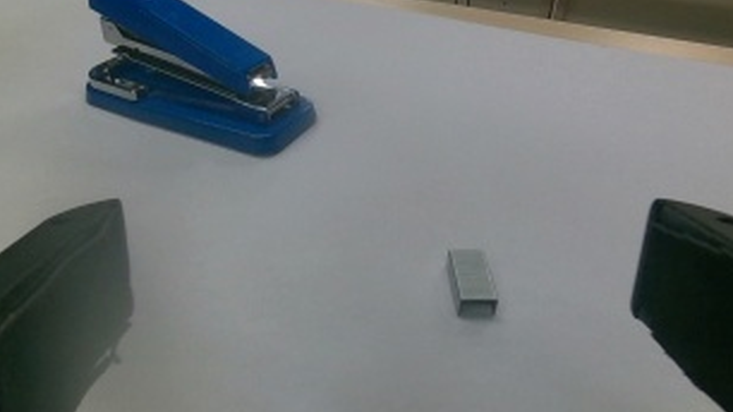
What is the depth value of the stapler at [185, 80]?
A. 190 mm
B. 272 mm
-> B.
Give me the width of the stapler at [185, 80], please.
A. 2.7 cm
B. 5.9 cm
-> B.
